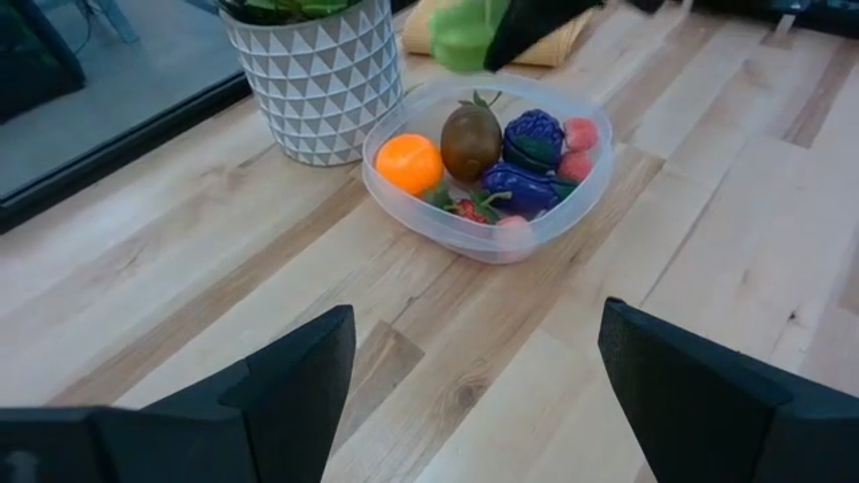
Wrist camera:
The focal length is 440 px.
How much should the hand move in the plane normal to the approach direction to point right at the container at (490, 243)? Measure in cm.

2.6 centimetres to the right, 3.9 centimetres down

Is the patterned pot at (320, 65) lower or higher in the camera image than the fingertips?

higher

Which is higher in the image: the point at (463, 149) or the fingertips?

the point at (463, 149)

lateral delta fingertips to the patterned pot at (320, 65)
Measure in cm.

9.5 centimetres to the left

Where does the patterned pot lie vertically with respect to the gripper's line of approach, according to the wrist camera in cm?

7.2 centimetres up

